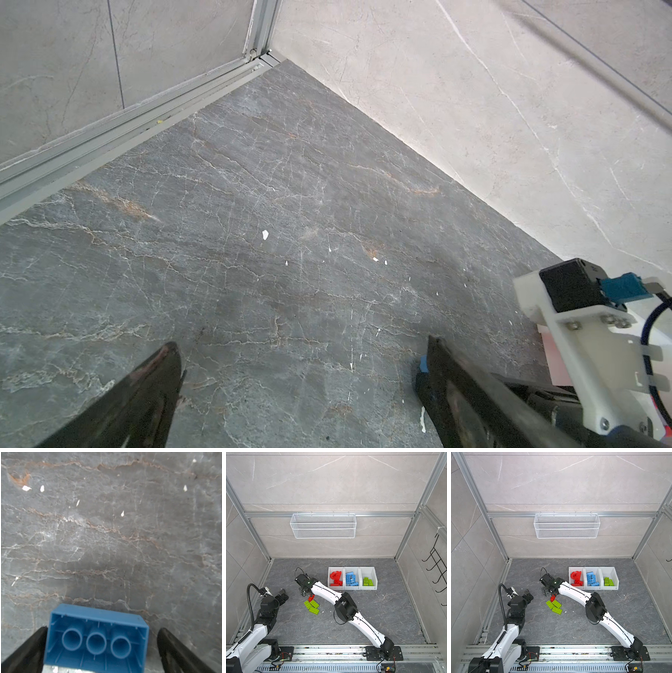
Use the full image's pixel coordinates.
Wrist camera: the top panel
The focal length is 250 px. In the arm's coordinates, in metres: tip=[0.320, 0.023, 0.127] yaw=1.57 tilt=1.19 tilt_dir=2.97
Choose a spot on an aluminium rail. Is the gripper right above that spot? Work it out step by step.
Aluminium rail: pixel (62, 157)
Spot straight below the gripper: (240, 399)
Gap right in the image ≈ -0.206 m
Gap up in the image ≈ 0.194 m
Image right, in the arm's axes = (cos(yaw), sin(yaw)) = (cos(1.57), sin(1.57)) = (0.001, 1.000)
Image up, in the arm's axes = (-sin(yaw), cos(yaw)) = (-1.000, 0.001)
Move = gap right × image right + gap up × image up = -0.206 × (0.001, 1.000) + 0.194 × (-1.000, 0.001) = (-0.194, -0.206) m
New position = tip + move = (0.320, 0.023) + (-0.194, -0.206) = (0.126, -0.183) m
Distance to move = √((-0.194)² + (-0.206)²) = 0.283 m
Lined up (within 0.02 m)? 0.283 ≥ 0.02, so no
